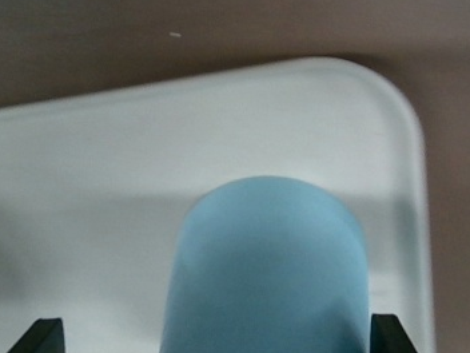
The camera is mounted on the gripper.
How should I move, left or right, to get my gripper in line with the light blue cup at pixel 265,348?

right

